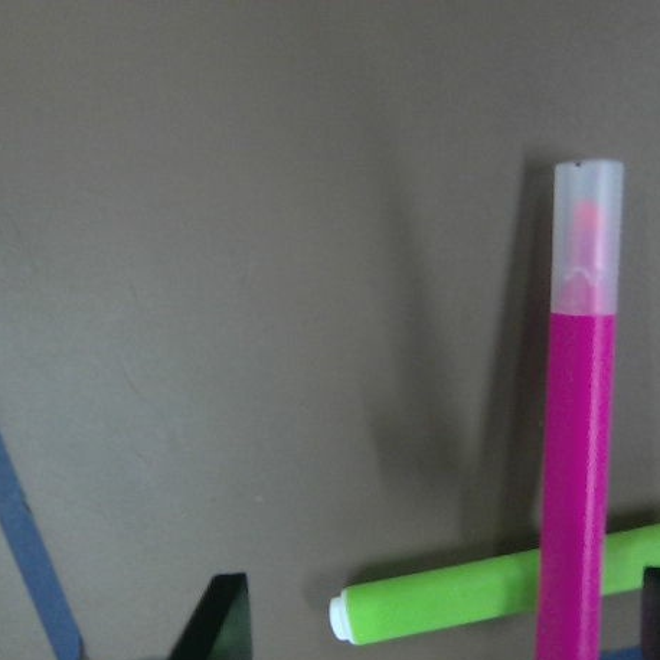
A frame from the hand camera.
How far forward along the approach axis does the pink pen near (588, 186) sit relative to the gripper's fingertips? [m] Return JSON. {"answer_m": 0.006}
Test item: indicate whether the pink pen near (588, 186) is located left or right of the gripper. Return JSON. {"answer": "right"}
